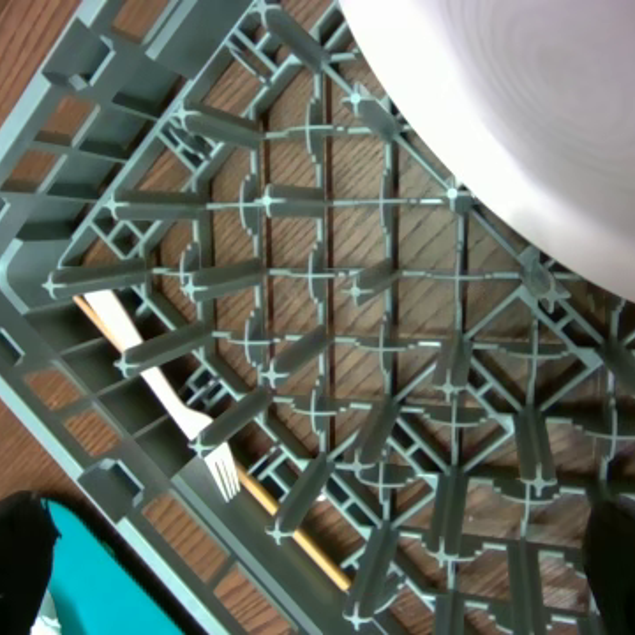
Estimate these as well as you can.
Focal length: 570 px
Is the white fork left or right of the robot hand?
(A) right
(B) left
B
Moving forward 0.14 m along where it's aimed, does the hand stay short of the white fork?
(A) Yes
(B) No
A
